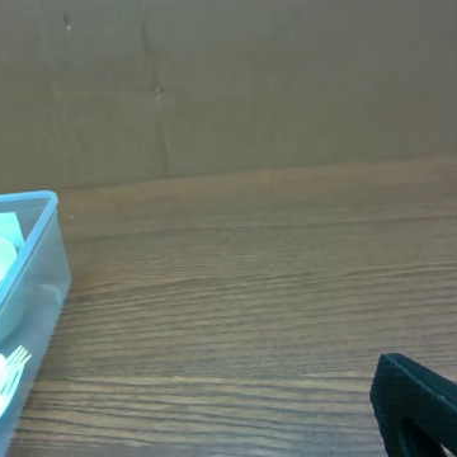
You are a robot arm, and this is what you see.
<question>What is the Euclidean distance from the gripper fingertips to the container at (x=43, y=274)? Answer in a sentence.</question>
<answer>The distance separating the container at (x=43, y=274) from the fingertips is 276 mm.</answer>
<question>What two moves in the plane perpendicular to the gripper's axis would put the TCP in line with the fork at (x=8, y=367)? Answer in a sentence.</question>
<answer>The alignment correction needed for the fork at (x=8, y=367) in the gripper's own frame is 111 mm to the left and 130 mm down.</answer>
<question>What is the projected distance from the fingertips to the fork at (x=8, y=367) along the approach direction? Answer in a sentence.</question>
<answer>The along-axis distance from the fingertips to the fork at (x=8, y=367) works out to 140 mm.</answer>
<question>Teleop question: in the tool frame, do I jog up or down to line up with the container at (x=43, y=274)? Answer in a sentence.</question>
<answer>To aim directly at the container at (x=43, y=274), the end effector must shift, in its own frame, down.</answer>
